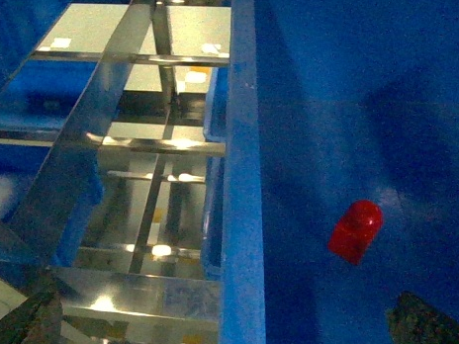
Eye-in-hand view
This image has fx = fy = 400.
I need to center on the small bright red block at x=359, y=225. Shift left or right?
Right
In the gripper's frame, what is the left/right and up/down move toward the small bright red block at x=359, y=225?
Right: 12.8 centimeters, down: 10.5 centimeters
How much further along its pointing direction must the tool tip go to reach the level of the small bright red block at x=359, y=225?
20.3 centimeters
